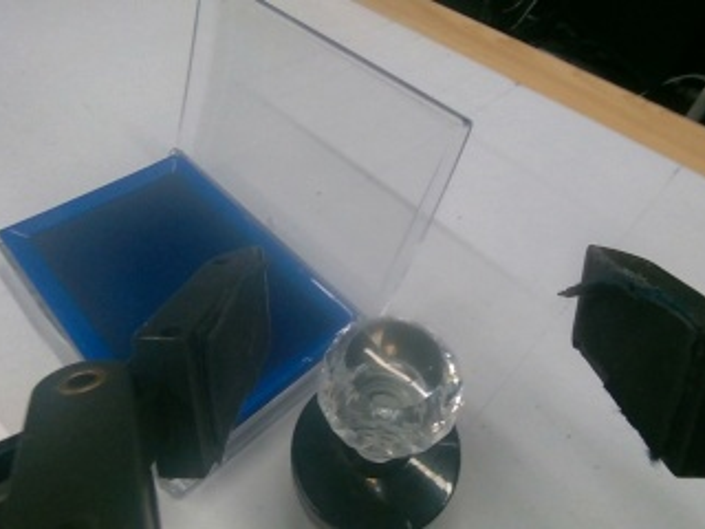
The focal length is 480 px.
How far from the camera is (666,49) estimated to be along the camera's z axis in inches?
55.09

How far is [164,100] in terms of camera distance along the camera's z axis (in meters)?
0.298

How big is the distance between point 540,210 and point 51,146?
0.264m

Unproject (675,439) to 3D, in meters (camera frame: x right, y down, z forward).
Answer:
(0.050, 0.027, 0.070)

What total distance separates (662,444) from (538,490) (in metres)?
0.102

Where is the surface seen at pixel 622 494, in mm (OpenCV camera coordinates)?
(94, 80, 160)

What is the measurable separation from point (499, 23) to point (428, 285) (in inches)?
66.39

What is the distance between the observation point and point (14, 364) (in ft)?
0.609

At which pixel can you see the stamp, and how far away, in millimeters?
(386, 424), 105 millimeters

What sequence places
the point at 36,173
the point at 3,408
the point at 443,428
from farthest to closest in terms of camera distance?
the point at 36,173 > the point at 3,408 > the point at 443,428

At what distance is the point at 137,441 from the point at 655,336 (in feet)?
0.249

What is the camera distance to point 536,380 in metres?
0.187

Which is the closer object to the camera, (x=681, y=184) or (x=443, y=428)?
(x=443, y=428)

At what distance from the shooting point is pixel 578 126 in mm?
304

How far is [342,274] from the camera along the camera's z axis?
22.0 cm

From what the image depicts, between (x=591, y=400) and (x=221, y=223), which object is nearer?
(x=591, y=400)

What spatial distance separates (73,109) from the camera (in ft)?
0.946

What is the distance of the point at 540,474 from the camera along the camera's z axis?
164 millimetres
